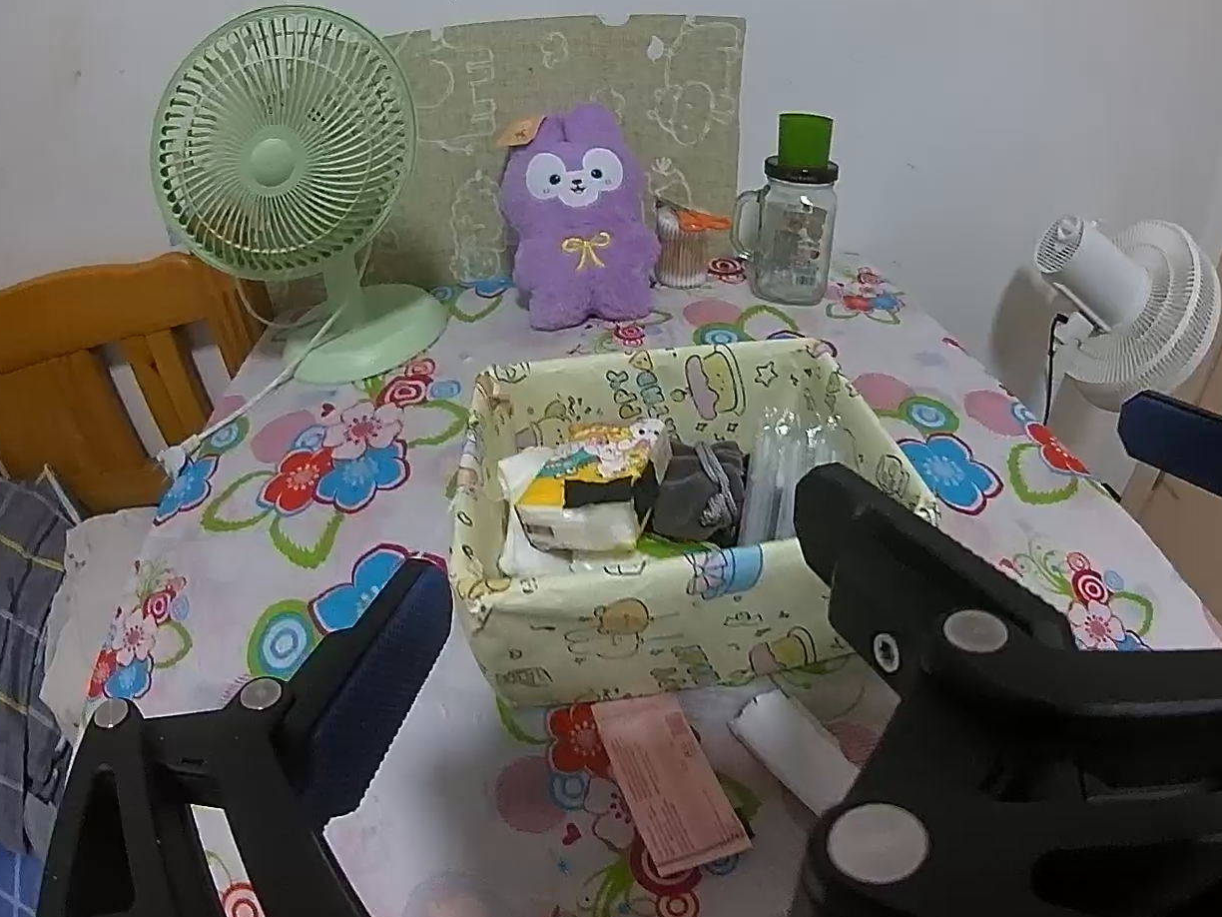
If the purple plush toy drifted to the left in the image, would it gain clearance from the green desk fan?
no
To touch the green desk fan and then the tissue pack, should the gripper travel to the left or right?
right
